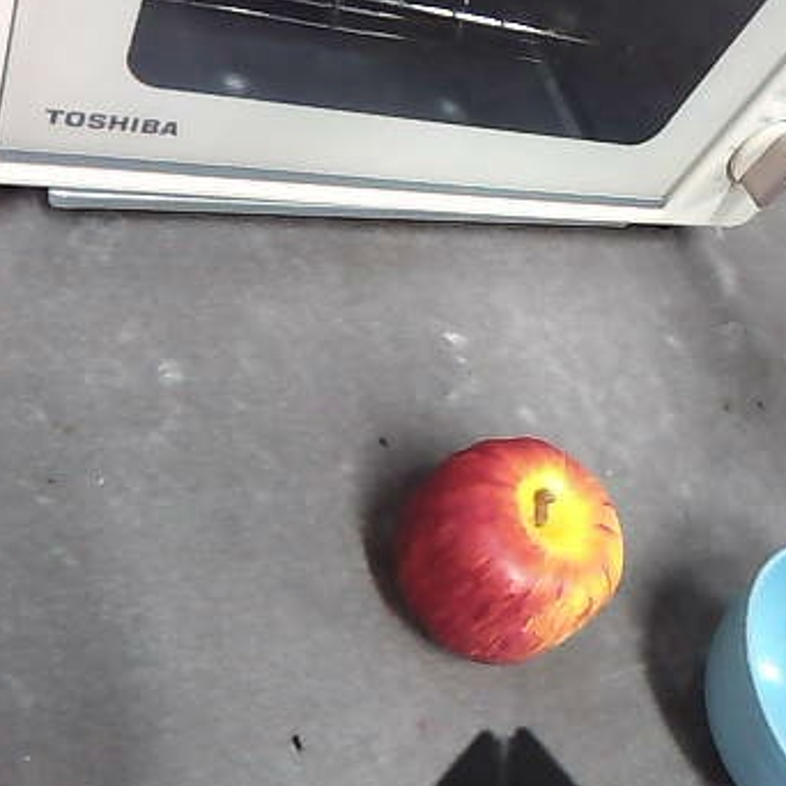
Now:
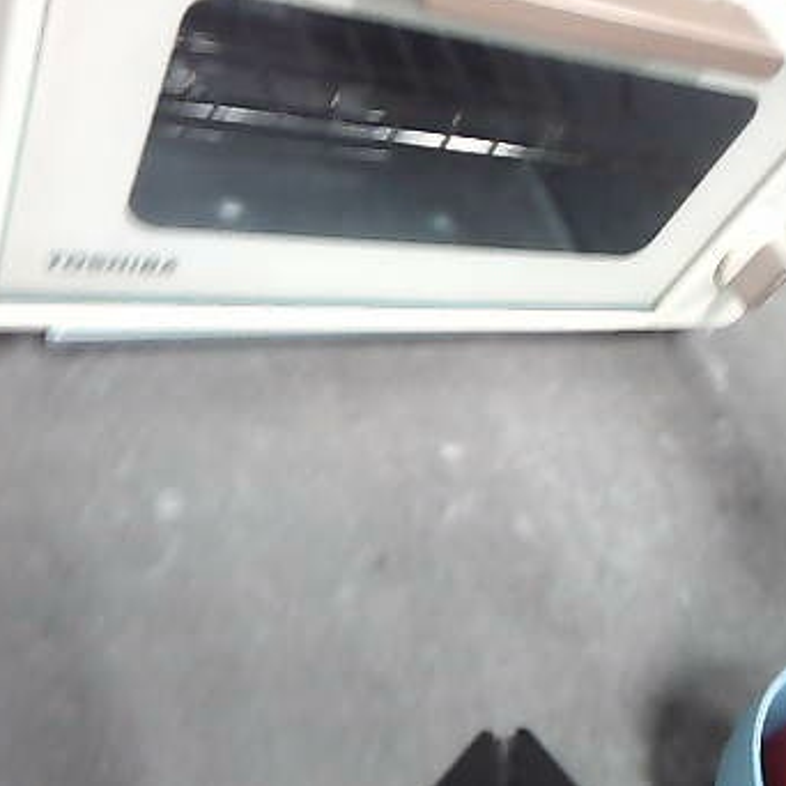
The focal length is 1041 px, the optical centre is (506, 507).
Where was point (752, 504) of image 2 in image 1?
[756, 405]
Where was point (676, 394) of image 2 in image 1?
[684, 294]
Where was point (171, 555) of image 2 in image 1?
[173, 420]
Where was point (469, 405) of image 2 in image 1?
[475, 293]
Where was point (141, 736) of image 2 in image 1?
[142, 590]
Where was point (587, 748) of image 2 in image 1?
[582, 628]
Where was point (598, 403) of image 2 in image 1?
[605, 298]
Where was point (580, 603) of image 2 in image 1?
hidden
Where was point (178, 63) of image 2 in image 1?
out of view
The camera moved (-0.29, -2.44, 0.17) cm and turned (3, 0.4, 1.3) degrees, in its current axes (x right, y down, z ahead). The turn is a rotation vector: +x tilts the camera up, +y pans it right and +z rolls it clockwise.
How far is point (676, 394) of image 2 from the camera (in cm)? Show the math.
In image 1: (684, 294)
Lens distortion: small
Without the rotation = (684, 294) rotated by (-3, -0.4, -1.3) degrees = (671, 347)
Disparity in y = 347 - 394 = -47 px
Pixels from centre = 347 - 507 = -160 px
Depth = (focal length * move down - pixels from centre * move ahead) / disparity = (1041 * (-2.44) - (-160) * 0.17) / (-47) = (-2540.04 - (-27.2)) / (-47) = -2512.84 / (-47) = 53.5 cm
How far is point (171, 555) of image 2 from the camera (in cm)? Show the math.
In image 1: (173, 420)
Lens distortion: small
Without the rotation = (173, 420) rotated by (-3, -0.4, -1.3) degrees = (165, 482)
Disparity in y = 482 - 555 = -73 px
Pixels from centre = 482 - 507 = -25 px
Depth = (focal length * move down - pixels from centre * move ahead) / disparity = (1041 * (-2.44) - (-25) * 0.17) / (-73) = (-2540.04 - (-4.25)) / (-73) = -2535.79 / (-73) = 34.7 cm
